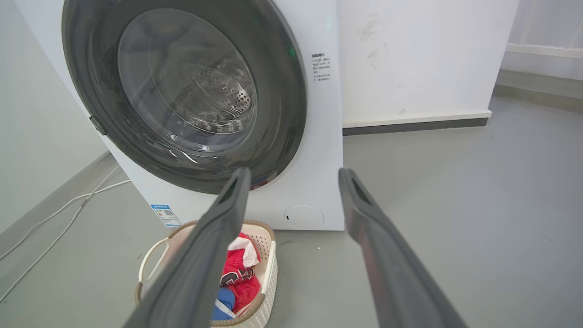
1. Between point (67, 186) and point (535, 40), what's the distance in cm? A rough figure will do.
Point (67, 186) and point (535, 40) are 255 centimeters apart.
2. Between point (58, 299) and point (114, 201), what's the distance in cm? A rough figure will do.
Point (58, 299) and point (114, 201) are 45 centimeters apart.
3. Between point (148, 239) and point (528, 164), what's the distance in cm? A rough figure will do.
Point (148, 239) and point (528, 164) are 139 centimeters apart.
4. State how much farther from the camera point (114, 201) is than point (148, 239). Give it in cm. A rough figure will do.
From the viewpoint, point (114, 201) is farther than point (148, 239) by approximately 23 centimeters.
5. What's the distance to point (535, 40) from the camera position in cm? A rough figure will do.
The scene depth at point (535, 40) is 112 centimeters.
6. I'd like the distance from the camera to point (528, 164). Give it in cm. A rough figure will do.
The camera is separated from point (528, 164) by 77 centimeters.
7. Estimate the camera's range to point (58, 299). Give it in cm. A rough figure will do.
The z-distance from the camera to point (58, 299) is 65 centimeters.
8. What's the distance to point (67, 186) from the camera position in cm? A rough figure will do.
In this image, the depth of point (67, 186) is roughly 109 centimeters.
